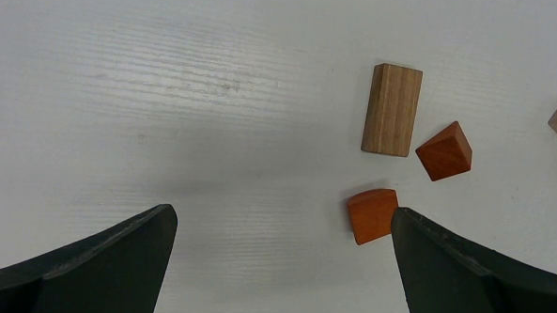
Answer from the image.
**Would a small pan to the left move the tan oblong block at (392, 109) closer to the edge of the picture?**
yes

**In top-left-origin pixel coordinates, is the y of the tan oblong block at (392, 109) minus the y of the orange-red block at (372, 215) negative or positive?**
negative

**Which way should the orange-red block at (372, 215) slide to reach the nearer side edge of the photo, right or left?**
right

